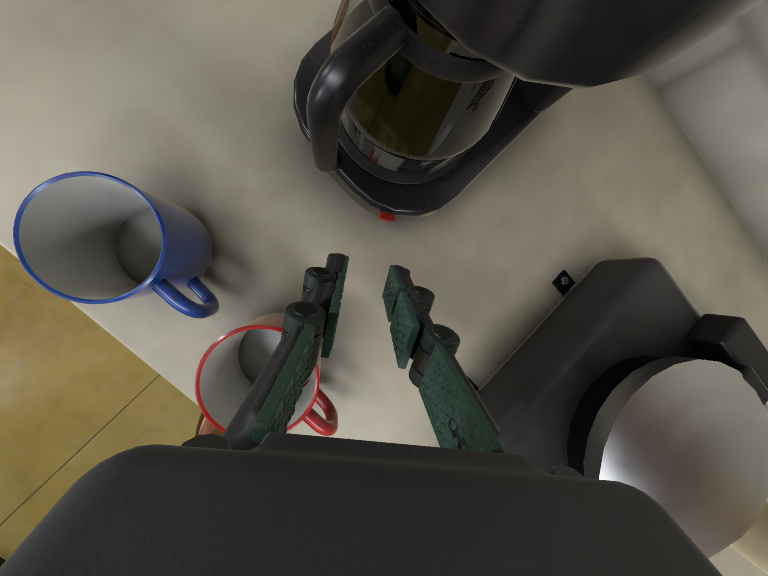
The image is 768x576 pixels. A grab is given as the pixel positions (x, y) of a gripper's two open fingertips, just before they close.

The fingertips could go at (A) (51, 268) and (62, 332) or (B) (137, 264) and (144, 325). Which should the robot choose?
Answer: B

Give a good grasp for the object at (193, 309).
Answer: [[133, 310], [178, 198]]

